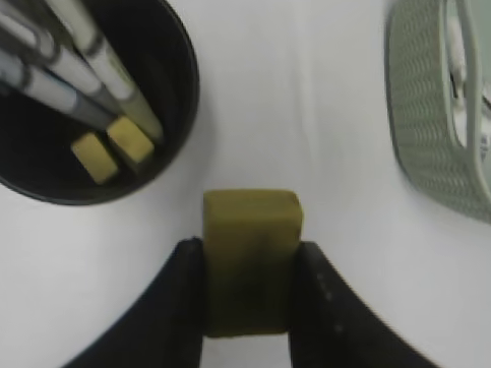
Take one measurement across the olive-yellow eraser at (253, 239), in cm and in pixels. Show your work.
True size ≈ 3.5 cm
Edges: (253, 189), (253, 334)
Size in the image = 334 - 189 = 145 px
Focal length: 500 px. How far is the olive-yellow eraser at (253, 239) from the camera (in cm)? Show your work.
Depth = focal length × true size / size in the image = 500 × 3.5 / 145 = 12.1 cm
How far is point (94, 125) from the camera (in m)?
0.229
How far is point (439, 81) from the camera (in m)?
0.223
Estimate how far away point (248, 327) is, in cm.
11.9
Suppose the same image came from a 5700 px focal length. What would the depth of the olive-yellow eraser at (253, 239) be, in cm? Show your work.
Depth = focal length × true size / size in the image = 5700 × 3.5 / 145 = 137.6 cm
